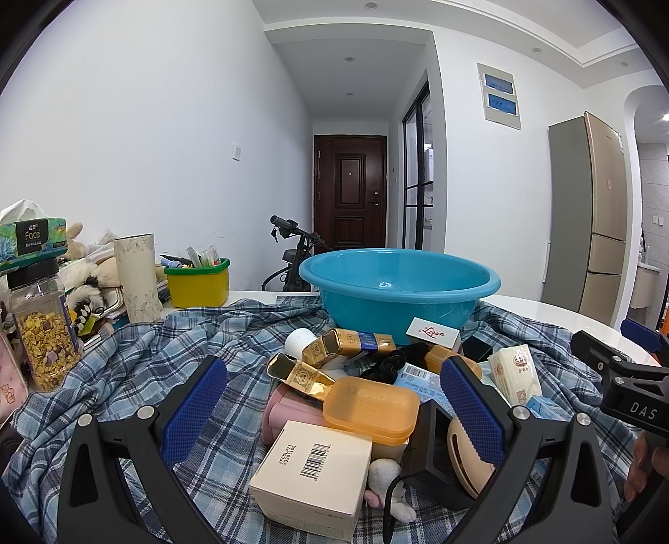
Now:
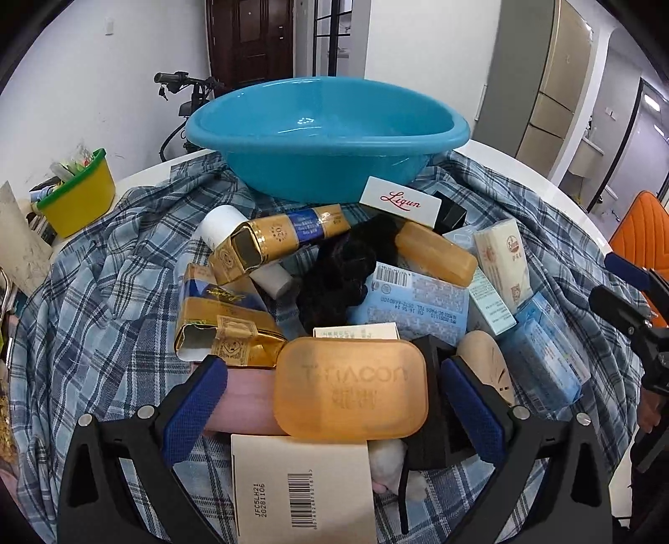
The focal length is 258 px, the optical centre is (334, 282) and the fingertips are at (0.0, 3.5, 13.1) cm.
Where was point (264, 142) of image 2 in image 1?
[350, 288]
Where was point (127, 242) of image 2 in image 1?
[236, 331]
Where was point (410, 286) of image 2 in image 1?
[427, 379]
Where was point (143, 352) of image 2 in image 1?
[232, 389]
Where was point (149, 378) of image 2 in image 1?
[229, 405]
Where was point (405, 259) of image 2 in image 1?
[429, 367]
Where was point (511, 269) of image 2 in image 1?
[517, 379]
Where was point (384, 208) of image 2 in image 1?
[421, 337]
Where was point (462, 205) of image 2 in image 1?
[494, 346]
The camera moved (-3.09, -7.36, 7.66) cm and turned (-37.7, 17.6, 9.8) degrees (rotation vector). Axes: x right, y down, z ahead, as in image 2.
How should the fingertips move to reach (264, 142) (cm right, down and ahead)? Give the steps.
Match in image 1: (350, 288)
Lens distortion: too large to triangulate
Depth ~ 16.3 cm
Right of the camera ~ -5.1 cm
Down from the camera ~ -10.2 cm
From the fingertips = (right, down, depth) - fingertips = (-5.1, -10.2, 16.3) - (0.0, 3.5, 13.1) = (-5.1, -13.7, 3.2) cm
Between the fingers? no
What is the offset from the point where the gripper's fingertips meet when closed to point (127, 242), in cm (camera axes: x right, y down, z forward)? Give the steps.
Match in image 1: (236, 331)
Lens distortion: too large to triangulate
Depth ~ 21.6 cm
Right of the camera ~ -23.0 cm
Down from the camera ~ -4.4 cm
From the fingertips = (right, down, depth) - fingertips = (-23.0, -4.4, 21.6) - (0.0, 3.5, 13.1) = (-23.0, -7.9, 8.5) cm
Between the fingers? no
